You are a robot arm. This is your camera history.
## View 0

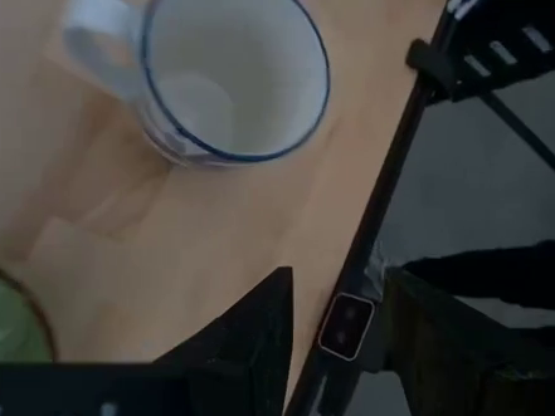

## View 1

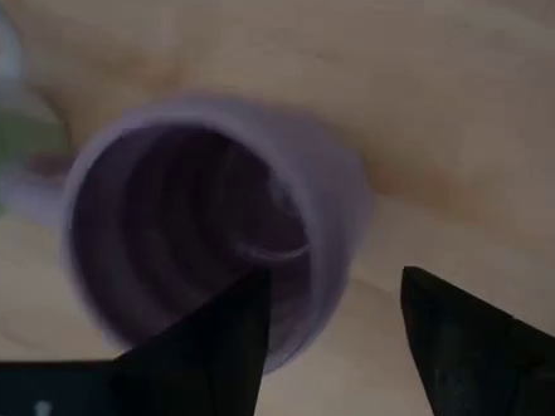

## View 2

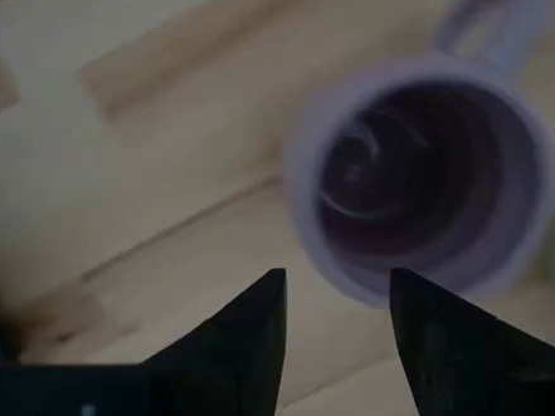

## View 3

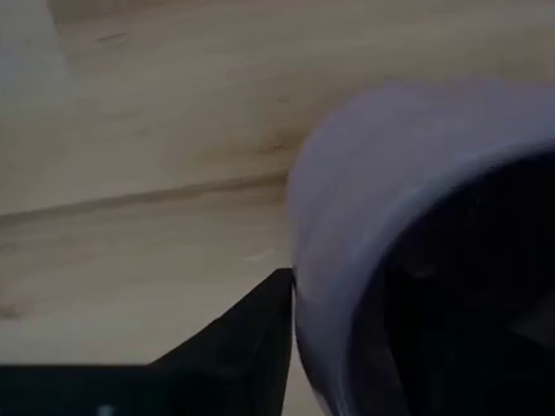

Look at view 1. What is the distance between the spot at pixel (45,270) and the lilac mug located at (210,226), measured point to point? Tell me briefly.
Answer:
About 5.7 inches apart.
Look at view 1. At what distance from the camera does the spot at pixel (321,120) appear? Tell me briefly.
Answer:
The spot at pixel (321,120) sits about 8.0 inches away.
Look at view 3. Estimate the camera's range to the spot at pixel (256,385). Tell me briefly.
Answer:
Roughly 2.4 inches.
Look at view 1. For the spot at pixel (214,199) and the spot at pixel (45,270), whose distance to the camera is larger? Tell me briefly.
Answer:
The spot at pixel (45,270), it's more distant.
